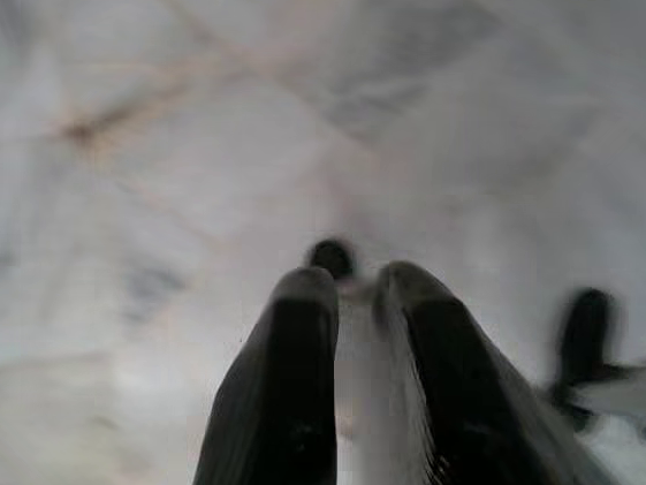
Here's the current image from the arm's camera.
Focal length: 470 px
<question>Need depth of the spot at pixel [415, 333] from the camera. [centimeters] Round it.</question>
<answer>It's 7 centimeters away.</answer>
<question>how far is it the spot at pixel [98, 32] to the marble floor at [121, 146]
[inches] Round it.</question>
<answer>approx 8 inches</answer>
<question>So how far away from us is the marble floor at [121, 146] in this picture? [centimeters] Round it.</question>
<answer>Roughly 68 centimeters from the viewpoint.</answer>
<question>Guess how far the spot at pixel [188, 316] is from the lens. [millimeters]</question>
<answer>651 millimeters from the camera.</answer>
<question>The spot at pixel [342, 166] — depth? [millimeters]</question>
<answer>Looks like 639 millimeters.</answer>
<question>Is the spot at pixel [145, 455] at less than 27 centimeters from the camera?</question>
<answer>No.</answer>
